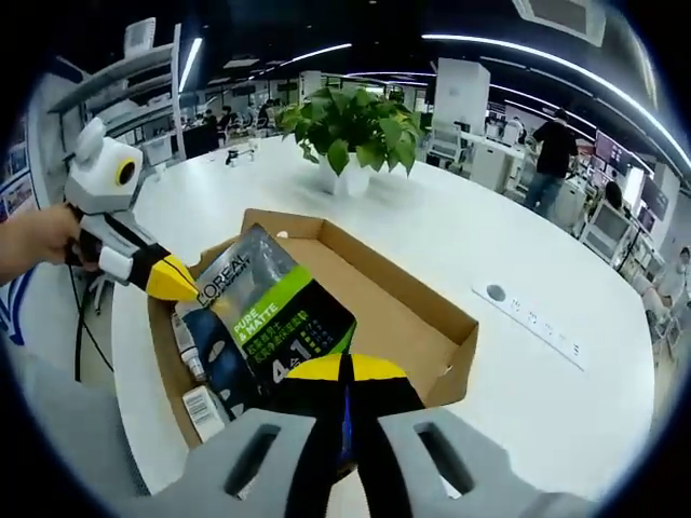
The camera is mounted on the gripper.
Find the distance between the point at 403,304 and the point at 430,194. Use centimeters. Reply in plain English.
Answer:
About 46.5 cm.
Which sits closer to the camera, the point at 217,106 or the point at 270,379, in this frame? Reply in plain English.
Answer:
The point at 270,379.
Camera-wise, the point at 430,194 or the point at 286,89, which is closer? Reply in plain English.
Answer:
Closer: the point at 430,194
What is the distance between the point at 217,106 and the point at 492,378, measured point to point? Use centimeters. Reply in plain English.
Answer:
Around 703.5 cm, point to point.
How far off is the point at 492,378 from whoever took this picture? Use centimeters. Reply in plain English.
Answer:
I'd say 21.8 cm.
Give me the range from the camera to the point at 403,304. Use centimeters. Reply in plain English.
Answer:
The depth is 29.8 cm.
